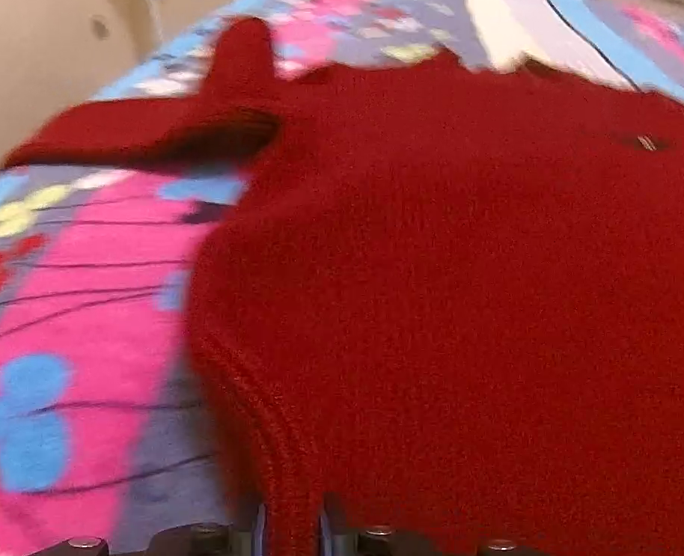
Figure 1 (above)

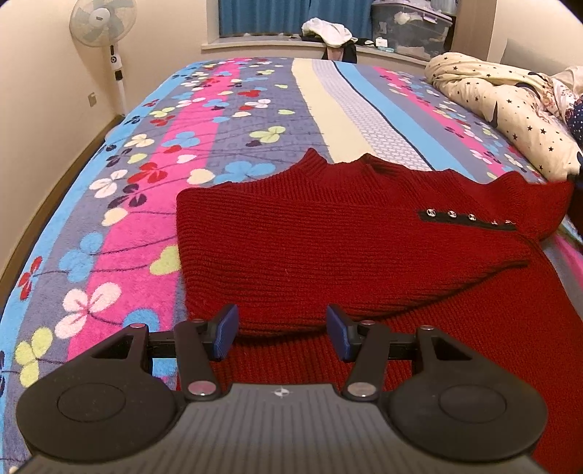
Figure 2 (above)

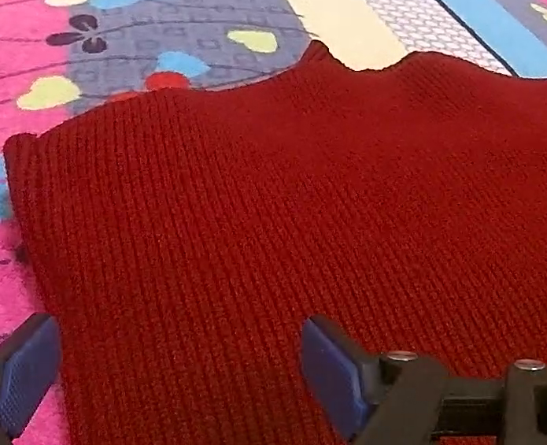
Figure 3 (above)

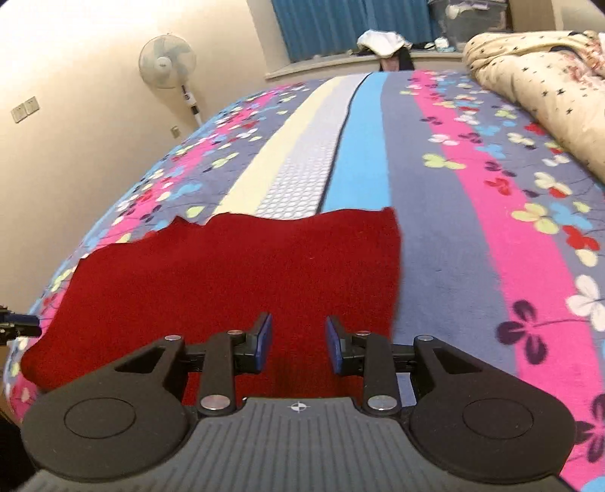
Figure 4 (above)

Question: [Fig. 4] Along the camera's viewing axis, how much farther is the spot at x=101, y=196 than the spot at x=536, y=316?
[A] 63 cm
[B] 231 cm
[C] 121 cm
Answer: C

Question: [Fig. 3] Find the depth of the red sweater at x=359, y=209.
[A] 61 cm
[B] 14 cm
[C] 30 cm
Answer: C

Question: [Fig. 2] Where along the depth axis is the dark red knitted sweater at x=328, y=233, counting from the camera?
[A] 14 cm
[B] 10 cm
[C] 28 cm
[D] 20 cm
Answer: C

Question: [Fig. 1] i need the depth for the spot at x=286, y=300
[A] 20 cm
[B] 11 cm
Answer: A

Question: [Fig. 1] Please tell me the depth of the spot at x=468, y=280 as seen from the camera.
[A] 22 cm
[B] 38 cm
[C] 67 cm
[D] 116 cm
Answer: A

